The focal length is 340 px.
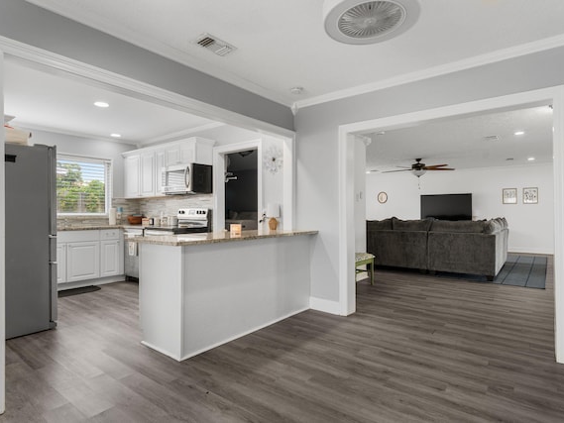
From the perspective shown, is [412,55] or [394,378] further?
[412,55]

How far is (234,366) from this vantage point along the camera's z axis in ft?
8.28

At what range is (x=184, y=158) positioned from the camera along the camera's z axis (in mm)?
5295

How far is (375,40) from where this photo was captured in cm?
208

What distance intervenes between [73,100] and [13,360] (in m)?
2.89

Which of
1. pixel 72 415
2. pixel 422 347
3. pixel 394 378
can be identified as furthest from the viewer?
pixel 422 347

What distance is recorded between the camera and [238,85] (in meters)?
3.46

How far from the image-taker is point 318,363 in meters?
2.56

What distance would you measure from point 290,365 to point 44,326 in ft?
8.34

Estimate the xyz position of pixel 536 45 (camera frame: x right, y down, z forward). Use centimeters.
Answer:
(201, -132, 261)

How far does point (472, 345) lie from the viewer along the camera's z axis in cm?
288

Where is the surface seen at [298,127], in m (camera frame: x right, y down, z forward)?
(0.21, -1.04, 4.16)

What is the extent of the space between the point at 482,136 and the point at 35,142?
7.41 metres

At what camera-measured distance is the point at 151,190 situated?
19.4ft

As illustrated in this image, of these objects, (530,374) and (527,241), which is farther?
(527,241)

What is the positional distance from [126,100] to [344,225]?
298 cm

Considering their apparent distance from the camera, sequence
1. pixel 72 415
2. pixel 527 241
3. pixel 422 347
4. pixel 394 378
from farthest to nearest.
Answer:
pixel 527 241 → pixel 422 347 → pixel 394 378 → pixel 72 415

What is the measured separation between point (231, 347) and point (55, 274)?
2.06 m

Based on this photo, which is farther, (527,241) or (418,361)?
(527,241)

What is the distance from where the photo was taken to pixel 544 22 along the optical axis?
2.33m

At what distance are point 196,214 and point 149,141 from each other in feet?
6.50

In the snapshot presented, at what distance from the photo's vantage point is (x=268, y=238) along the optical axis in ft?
11.3

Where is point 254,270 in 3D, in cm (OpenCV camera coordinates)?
(-27, 58, 332)
